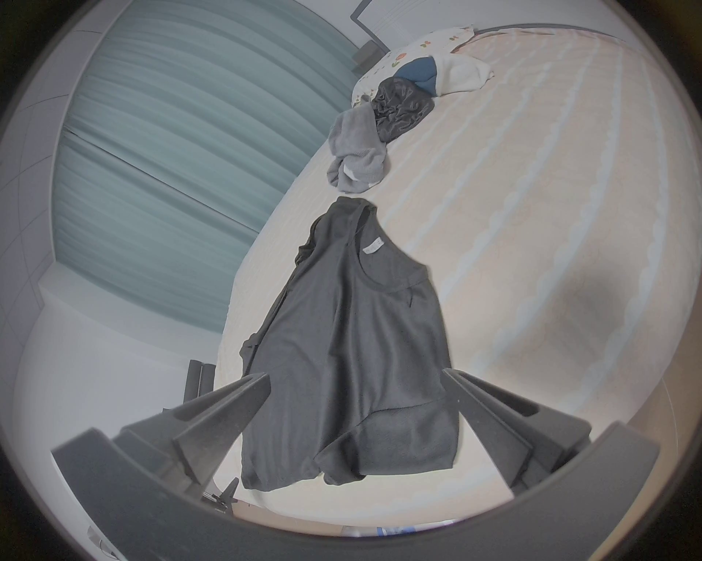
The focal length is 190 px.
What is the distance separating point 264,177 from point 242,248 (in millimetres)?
683

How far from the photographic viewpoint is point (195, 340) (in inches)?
75.75

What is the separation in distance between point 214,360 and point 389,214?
2.675 m

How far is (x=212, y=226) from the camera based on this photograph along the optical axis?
1373 millimetres

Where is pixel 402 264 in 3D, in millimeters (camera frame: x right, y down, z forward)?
(65, -21, 231)

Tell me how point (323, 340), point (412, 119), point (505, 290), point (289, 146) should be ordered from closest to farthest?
1. point (505, 290)
2. point (323, 340)
3. point (412, 119)
4. point (289, 146)

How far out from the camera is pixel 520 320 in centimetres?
12.0

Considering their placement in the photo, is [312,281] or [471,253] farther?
[312,281]

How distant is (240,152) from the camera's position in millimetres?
1103

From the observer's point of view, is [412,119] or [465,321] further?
[412,119]

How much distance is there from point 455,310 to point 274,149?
156.5 centimetres

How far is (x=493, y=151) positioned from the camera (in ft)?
0.595

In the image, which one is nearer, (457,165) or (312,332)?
(457,165)

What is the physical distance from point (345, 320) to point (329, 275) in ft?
0.346

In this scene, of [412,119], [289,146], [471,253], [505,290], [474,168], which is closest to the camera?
[505,290]

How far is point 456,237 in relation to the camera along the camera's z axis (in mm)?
192

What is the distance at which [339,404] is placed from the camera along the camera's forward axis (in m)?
0.204

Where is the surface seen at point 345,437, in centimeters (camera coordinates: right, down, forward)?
(-0.5, 17.3, 17.3)

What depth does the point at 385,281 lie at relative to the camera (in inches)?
9.58

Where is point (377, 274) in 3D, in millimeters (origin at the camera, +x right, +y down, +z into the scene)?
(38, -9, 257)

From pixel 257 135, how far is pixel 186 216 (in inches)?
34.83

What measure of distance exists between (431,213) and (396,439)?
261 millimetres

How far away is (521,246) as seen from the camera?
5.34 inches
